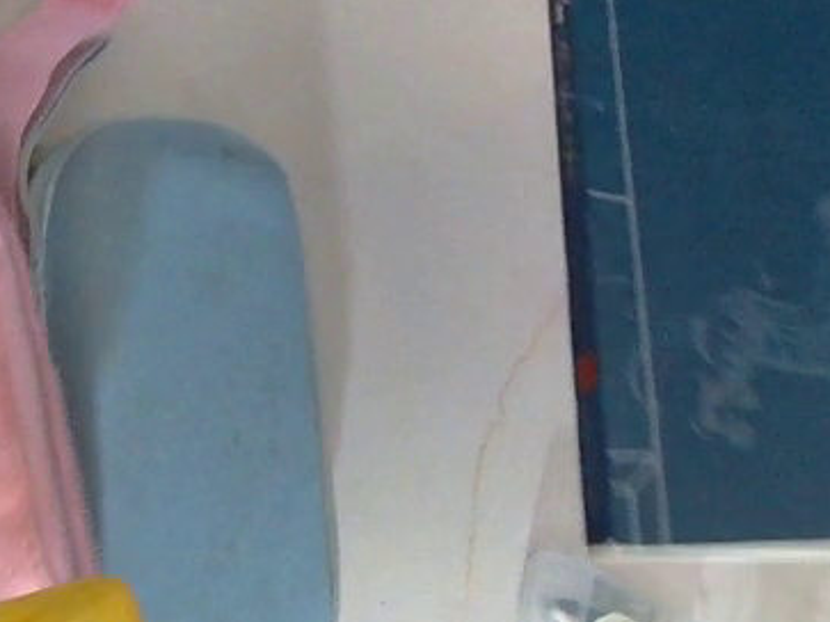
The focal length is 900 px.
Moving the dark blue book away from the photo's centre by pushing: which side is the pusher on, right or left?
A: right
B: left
B
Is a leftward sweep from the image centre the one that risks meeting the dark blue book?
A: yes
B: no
B
